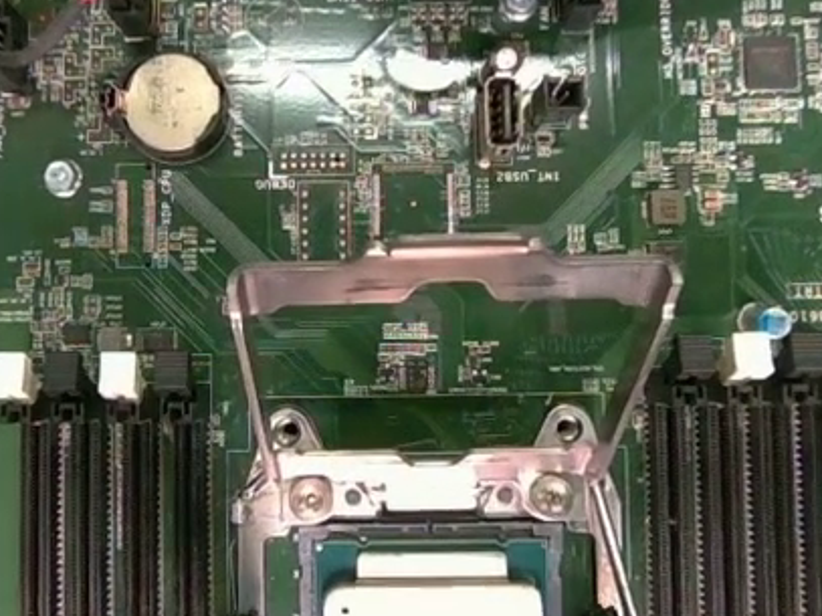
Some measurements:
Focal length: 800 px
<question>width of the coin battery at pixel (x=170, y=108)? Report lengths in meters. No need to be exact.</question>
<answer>About 0.02 meters.</answer>
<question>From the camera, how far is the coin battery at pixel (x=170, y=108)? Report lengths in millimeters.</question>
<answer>About 159 millimeters.</answer>
